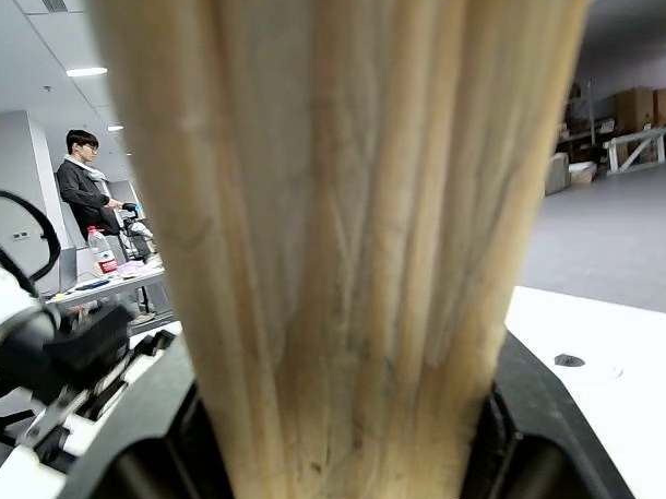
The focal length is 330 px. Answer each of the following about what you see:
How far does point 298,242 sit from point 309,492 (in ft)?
0.172

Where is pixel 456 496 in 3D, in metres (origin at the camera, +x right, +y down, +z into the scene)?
(0.025, 0.050, 0.064)

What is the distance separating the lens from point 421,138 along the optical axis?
4.3 cm

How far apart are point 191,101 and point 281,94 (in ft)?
0.034

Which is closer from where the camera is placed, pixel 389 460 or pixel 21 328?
pixel 389 460

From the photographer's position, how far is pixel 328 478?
0.208 feet

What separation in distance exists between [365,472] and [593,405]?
29.4 cm

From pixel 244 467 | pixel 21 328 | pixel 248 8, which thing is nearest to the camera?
pixel 248 8

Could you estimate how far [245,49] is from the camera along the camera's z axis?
0.039m

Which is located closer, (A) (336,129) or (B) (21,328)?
(A) (336,129)

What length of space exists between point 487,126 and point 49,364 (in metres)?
0.275

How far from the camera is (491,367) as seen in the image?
0.056m

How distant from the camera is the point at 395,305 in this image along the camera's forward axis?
0.168 ft

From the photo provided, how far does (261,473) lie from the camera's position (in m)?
0.062

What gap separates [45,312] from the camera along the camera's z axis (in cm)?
23.2

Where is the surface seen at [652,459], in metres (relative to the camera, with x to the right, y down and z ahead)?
(0.209, 0.137, 0.201)

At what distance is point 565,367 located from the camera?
308 mm

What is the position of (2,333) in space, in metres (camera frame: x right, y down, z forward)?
(-0.210, 0.054, 0.210)

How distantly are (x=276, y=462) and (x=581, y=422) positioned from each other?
0.054 meters

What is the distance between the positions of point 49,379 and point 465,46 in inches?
11.14

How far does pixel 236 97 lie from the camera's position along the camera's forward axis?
4.1cm

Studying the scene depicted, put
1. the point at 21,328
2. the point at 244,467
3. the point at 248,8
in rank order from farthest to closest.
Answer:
the point at 21,328, the point at 244,467, the point at 248,8
